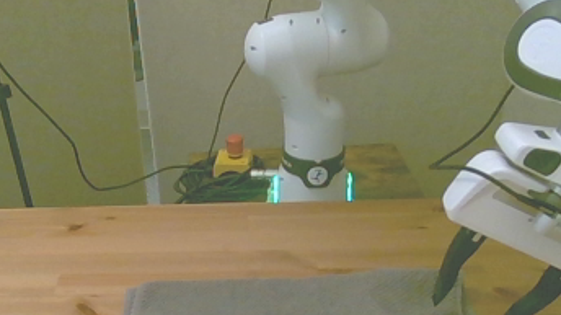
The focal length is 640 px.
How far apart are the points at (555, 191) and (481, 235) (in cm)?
7.9
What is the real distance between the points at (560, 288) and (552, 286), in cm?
0.9
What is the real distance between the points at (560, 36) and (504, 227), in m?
0.182
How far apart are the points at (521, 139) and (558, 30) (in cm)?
10.3
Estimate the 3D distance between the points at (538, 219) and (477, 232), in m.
0.058
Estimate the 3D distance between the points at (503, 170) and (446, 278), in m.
0.135
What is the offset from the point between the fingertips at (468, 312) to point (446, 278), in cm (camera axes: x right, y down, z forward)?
-3.6, -3.9, -2.9
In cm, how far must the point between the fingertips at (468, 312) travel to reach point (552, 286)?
8.8
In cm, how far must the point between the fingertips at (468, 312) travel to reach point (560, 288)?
9.5
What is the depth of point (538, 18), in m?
0.597
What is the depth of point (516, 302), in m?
0.709
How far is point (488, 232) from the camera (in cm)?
65.6
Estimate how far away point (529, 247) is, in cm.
64.9
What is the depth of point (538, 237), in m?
0.642
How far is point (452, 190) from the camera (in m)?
0.644
